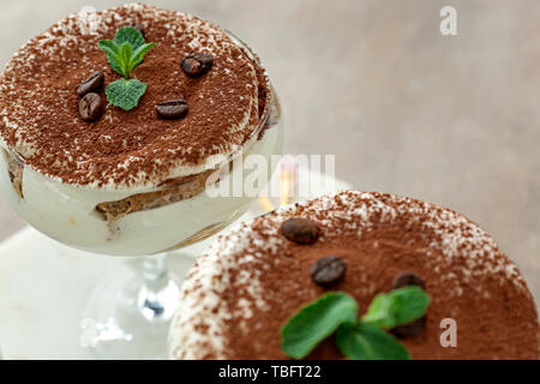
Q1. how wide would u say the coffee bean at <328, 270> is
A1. That'd be about 0.8 cm.

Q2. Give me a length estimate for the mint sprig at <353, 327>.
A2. I make the mint sprig at <353, 327> about 3.8 cm.

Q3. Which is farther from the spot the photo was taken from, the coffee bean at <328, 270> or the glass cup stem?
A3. My answer is the glass cup stem.

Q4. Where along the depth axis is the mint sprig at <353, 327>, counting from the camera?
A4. The mint sprig at <353, 327> sits about 27.5 cm away.

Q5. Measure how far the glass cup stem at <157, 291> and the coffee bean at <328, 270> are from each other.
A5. I get 19.8 cm.

